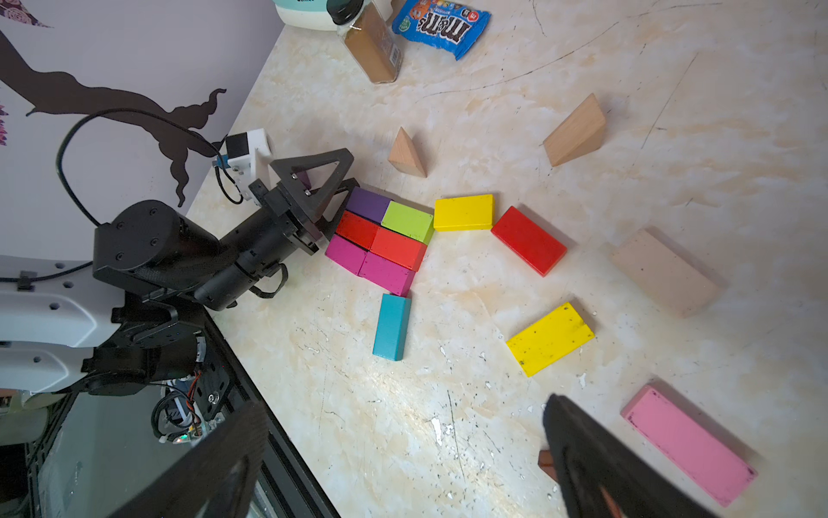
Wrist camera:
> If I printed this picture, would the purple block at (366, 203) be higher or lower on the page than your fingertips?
higher
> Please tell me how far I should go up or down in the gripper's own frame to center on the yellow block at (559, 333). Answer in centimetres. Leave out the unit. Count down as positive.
+7.4
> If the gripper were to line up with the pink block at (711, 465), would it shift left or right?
right
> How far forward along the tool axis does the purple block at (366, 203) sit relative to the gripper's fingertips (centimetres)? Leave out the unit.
28.1
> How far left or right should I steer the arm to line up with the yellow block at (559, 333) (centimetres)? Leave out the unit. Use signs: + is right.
+12.5
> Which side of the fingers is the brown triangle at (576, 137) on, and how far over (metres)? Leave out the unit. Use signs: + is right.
+0.150
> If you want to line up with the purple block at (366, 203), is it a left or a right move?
left
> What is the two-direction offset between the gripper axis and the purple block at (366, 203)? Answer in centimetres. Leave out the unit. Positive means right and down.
-4.8, +2.6
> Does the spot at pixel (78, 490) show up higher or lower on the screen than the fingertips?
lower
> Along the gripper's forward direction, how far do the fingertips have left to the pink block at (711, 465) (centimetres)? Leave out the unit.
4.6
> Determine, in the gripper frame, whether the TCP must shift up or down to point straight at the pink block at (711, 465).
down
